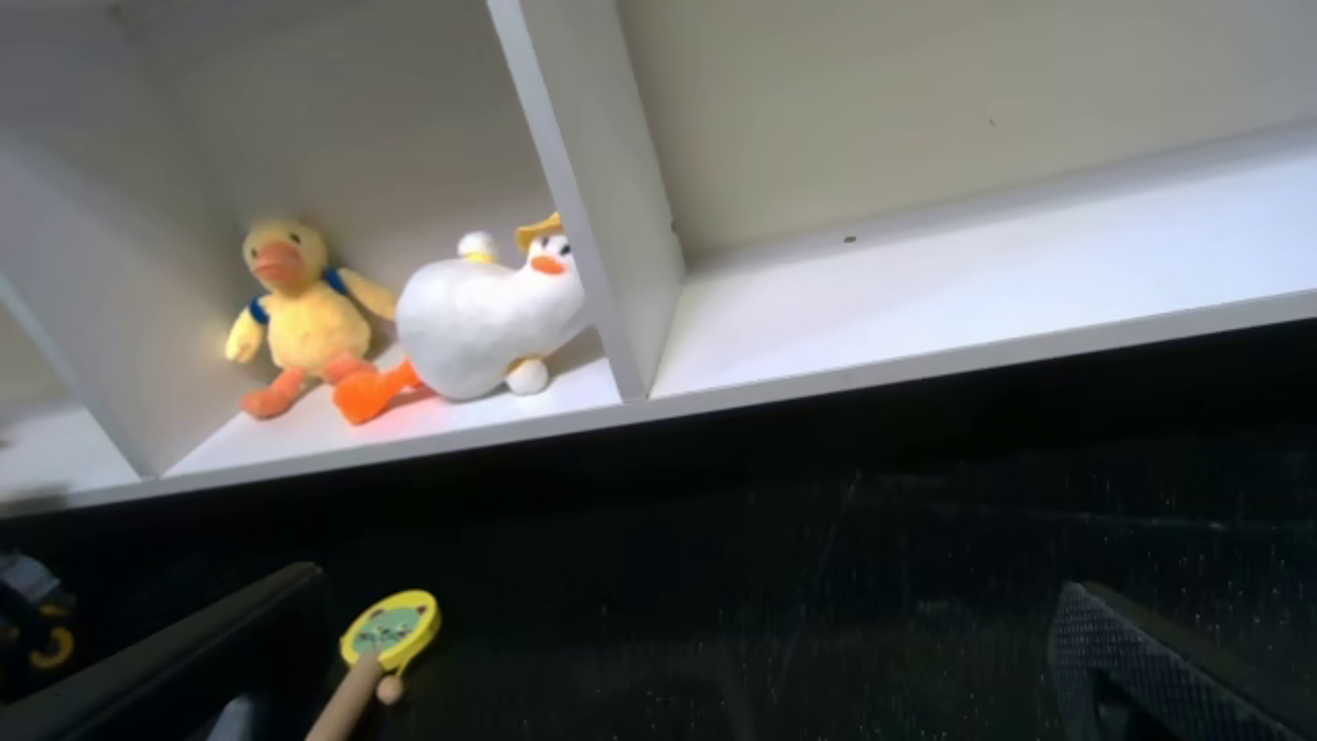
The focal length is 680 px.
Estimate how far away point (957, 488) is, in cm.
33.4
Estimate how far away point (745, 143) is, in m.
0.441
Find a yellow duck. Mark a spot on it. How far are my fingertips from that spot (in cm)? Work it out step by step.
Where the fingertips would meet: pixel (657, 583), depth ≈ 9.9 cm
Yellow duck: pixel (309, 311), depth ≈ 45.0 cm
Ahead = object depth - fingertip depth = 45.0 - 9.9 = 35.1 cm
Right of the fingertips ≈ -23.2 cm
Down from the fingertips ≈ -7.4 cm
Distance = √(ahead² + right² + down²) = √(35.1² + (-23.2)² + (-7.4)²) = 42.7 cm
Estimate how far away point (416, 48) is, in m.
0.410
